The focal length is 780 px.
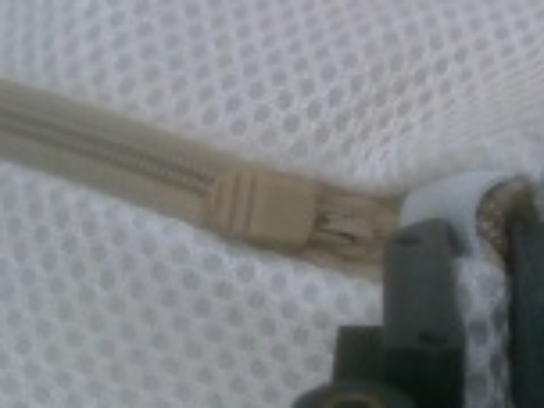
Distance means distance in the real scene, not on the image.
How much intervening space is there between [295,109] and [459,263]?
5.3cm

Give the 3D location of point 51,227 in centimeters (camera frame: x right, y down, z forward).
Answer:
(-3.6, 0.4, 13.7)

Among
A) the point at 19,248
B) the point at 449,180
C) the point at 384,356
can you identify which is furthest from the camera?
the point at 19,248

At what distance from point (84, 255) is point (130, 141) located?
22 mm

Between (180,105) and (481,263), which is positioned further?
(180,105)

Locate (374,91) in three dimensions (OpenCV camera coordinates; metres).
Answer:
(0.018, -0.020, 0.136)

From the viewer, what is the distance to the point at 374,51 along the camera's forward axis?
0.142 meters

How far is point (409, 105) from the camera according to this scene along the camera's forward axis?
0.131 metres

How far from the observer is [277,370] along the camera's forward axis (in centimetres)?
11.3

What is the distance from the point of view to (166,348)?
12.2 cm

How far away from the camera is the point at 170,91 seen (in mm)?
146

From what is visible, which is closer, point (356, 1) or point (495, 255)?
point (495, 255)

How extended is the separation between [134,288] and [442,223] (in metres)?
0.052

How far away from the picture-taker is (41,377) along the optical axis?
13.2cm

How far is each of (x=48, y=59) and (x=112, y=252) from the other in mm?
51

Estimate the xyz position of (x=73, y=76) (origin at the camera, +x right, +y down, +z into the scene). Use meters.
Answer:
(-0.037, -0.024, 0.156)

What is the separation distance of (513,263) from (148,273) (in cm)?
5.9

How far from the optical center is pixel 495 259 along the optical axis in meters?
0.094

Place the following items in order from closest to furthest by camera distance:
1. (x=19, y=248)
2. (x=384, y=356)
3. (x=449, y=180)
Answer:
(x=384, y=356) < (x=449, y=180) < (x=19, y=248)

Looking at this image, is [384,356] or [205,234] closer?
[384,356]

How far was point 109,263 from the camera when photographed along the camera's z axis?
13.0cm

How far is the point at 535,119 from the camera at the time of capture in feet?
0.372

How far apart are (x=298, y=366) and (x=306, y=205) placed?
24 millimetres
